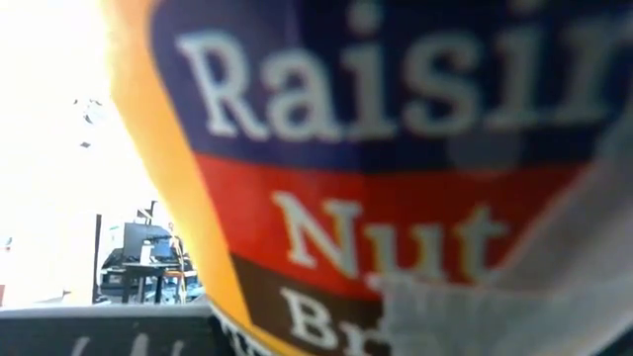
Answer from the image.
1. how much farther is the spot at pixel (53, 156) compared to the spot at pixel (141, 328)
Use inches. No need to be exact.
93
